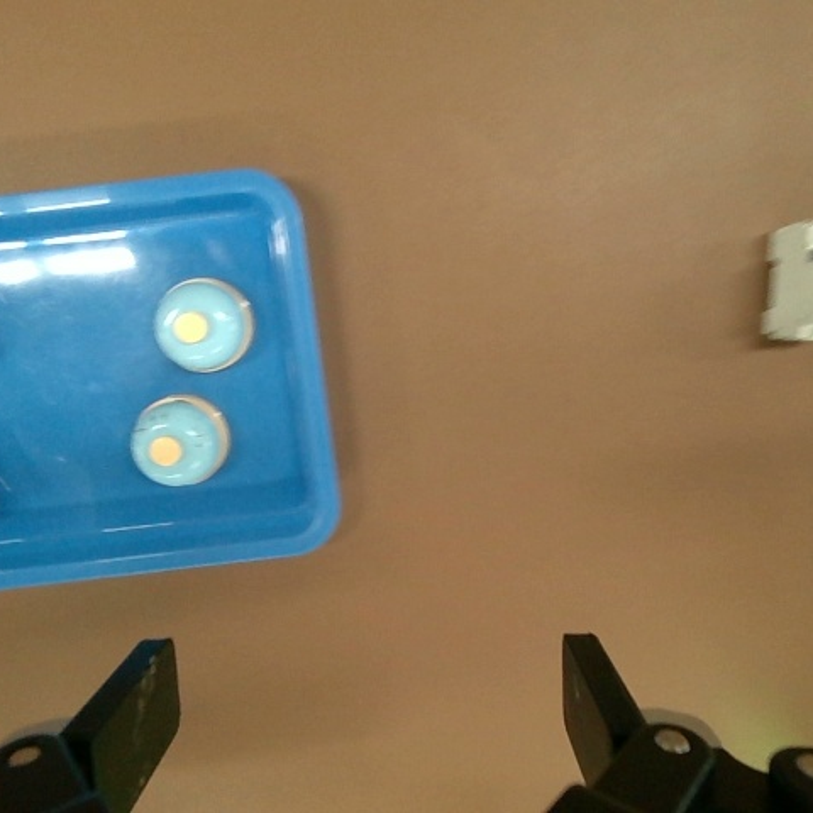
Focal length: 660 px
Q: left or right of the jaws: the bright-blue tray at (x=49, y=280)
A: left
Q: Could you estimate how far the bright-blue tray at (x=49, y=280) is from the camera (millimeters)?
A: 450
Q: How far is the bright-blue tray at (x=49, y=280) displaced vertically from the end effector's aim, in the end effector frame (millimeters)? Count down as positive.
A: -115
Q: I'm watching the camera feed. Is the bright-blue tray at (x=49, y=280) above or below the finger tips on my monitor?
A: above
